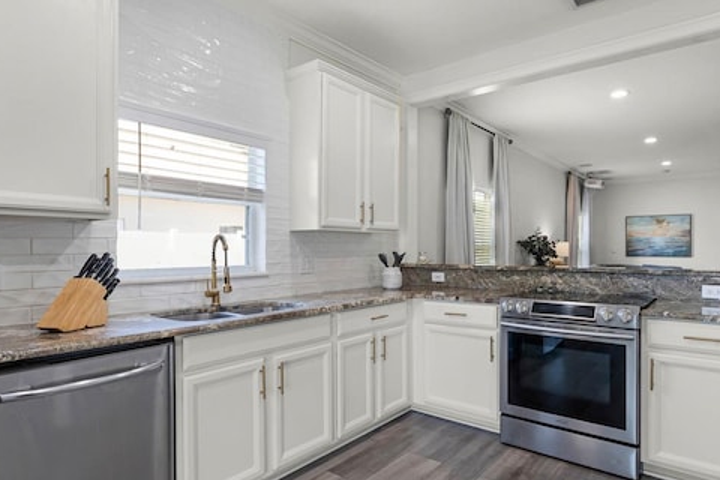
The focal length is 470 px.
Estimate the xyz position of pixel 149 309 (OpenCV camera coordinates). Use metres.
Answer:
(-1.08, 0.36, 2.47)

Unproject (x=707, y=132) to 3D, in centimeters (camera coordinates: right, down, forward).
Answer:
(466, -144, 598)

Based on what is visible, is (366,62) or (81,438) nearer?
(81,438)

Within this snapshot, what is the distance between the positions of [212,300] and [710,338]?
102 inches

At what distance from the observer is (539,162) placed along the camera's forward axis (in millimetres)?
7510

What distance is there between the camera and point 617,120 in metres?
5.51

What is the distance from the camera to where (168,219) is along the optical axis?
2.66 m

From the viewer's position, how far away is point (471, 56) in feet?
12.0

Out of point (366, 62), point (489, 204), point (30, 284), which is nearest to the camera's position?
point (30, 284)

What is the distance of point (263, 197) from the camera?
309 centimetres

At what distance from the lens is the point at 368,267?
392cm

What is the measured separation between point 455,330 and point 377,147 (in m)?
1.47

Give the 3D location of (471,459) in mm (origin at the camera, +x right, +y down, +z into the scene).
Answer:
(648, 1269, 2629)

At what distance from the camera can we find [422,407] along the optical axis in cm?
330

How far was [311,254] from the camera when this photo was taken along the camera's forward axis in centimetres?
341

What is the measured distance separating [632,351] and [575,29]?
216 cm

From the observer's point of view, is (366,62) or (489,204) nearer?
(366,62)

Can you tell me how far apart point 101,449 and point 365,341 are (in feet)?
5.07

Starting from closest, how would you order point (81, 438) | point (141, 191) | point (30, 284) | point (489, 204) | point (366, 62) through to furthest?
1. point (81, 438)
2. point (30, 284)
3. point (141, 191)
4. point (366, 62)
5. point (489, 204)

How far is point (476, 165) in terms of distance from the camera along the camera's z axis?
5454 millimetres

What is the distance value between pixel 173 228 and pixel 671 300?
2.99m

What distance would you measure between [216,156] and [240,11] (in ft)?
3.05

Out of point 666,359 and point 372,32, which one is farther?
point 372,32
